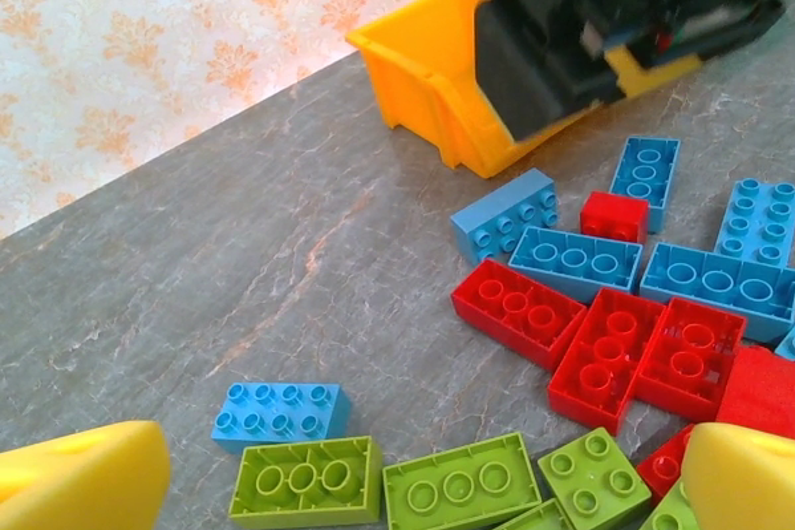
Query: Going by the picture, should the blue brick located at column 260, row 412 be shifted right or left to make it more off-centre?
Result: left
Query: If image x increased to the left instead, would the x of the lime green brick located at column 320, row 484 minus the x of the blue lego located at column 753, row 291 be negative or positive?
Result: positive
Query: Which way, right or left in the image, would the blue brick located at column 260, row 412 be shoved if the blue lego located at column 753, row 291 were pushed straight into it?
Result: left
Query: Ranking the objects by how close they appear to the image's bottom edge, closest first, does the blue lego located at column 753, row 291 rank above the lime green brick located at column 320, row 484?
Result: no
